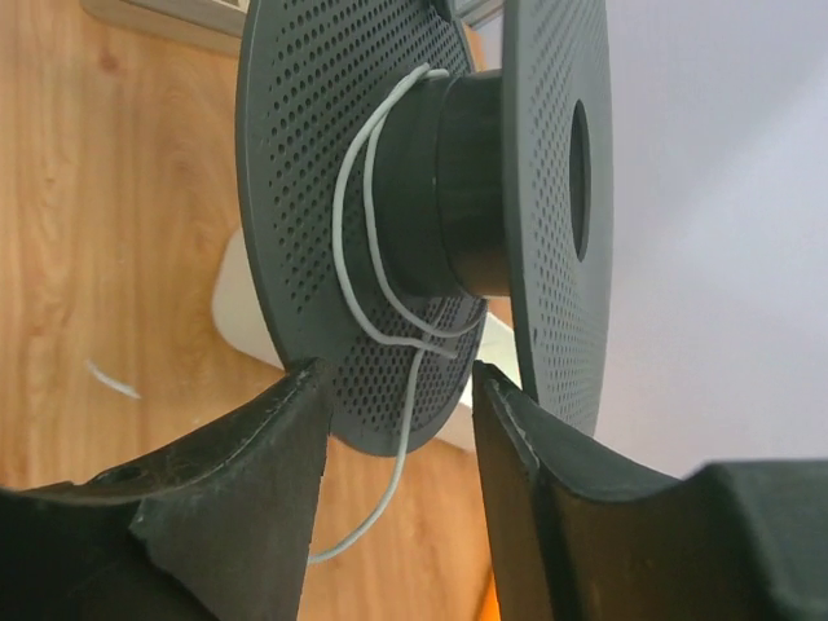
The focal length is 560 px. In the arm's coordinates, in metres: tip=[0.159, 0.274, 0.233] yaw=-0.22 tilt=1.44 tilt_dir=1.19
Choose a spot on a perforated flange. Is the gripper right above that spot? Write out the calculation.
Perforated flange: pixel (331, 51)
Spot straight below the gripper: (401, 374)
Gap right in the picture ≈ -0.039 m
Gap up in the picture ≈ 0.087 m
Picture right, in the arm's axes = (cos(yaw), sin(yaw)) = (cos(-0.22), sin(-0.22)) = (0.976, -0.218)
Picture up, in the arm's axes = (-sin(yaw), cos(yaw)) = (0.218, 0.976)
Move = gap right × picture right + gap up × picture up = -0.039 × (0.976, -0.218) + 0.087 × (0.218, 0.976) = (-0.019, 0.093) m
Goal = tip + move = (0.159, 0.274) + (-0.019, 0.093) = (0.140, 0.367) m
Length of the move = √((-0.019)² + 0.093²) = 0.095 m
Lined up (within 0.02 m)? 0.095 ≥ 0.02, so no
